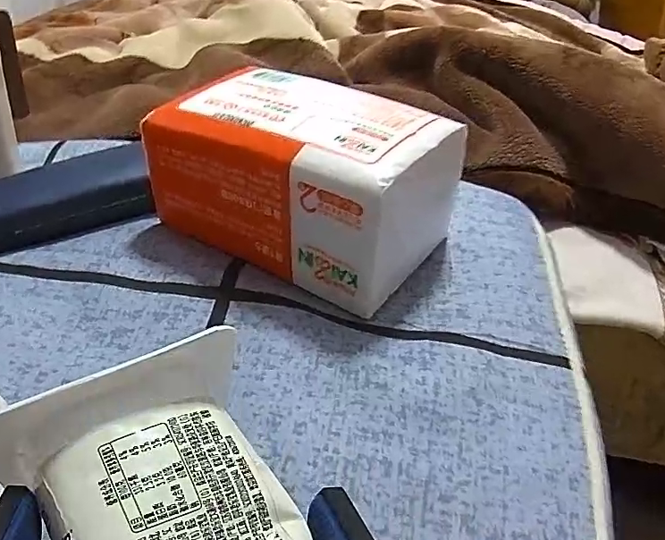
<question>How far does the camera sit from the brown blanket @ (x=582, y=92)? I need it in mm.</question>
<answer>Approximately 508 mm.</answer>
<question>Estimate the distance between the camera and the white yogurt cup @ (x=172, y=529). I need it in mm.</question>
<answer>Approximately 91 mm.</answer>
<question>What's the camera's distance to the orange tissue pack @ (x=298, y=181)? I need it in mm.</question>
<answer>Approximately 213 mm.</answer>
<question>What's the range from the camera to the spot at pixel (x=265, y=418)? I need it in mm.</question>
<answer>Approximately 185 mm.</answer>
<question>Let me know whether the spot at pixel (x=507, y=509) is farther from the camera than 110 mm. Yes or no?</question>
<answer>Yes.</answer>
